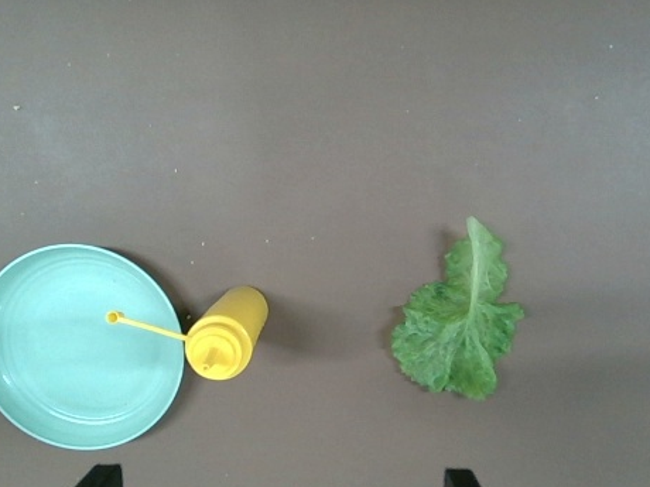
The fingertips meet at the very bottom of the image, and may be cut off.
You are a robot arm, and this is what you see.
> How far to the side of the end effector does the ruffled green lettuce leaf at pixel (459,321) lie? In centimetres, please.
right: 13.9
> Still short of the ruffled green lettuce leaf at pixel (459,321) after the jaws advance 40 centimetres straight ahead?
No.
